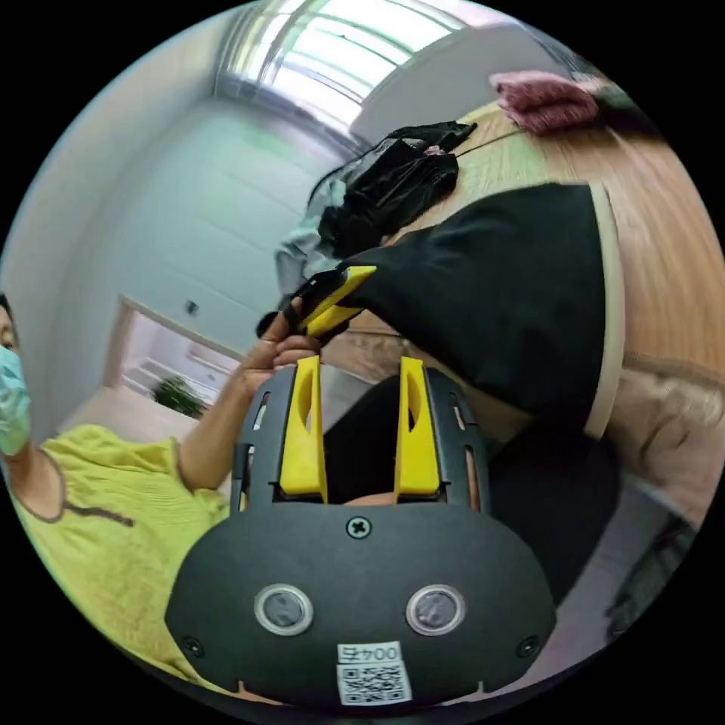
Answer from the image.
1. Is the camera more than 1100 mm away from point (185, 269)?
Yes.
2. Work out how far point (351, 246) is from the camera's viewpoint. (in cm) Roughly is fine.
Depth: 63 cm.
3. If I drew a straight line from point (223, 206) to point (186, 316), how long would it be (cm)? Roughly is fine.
It's about 111 cm.
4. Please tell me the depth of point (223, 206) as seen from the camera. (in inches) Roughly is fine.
Looks like 54 in.
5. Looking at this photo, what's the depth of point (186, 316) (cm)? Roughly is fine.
I'd estimate 151 cm.
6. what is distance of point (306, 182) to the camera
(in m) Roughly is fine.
I'd estimate 1.65 m.
